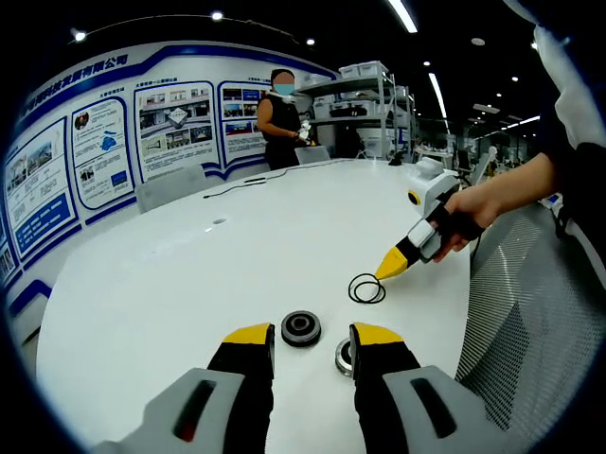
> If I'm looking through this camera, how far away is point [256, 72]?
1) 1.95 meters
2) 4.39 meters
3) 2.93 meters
1)
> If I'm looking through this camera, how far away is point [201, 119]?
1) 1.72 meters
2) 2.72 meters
1)
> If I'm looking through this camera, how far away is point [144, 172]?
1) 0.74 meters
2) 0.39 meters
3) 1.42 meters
3)
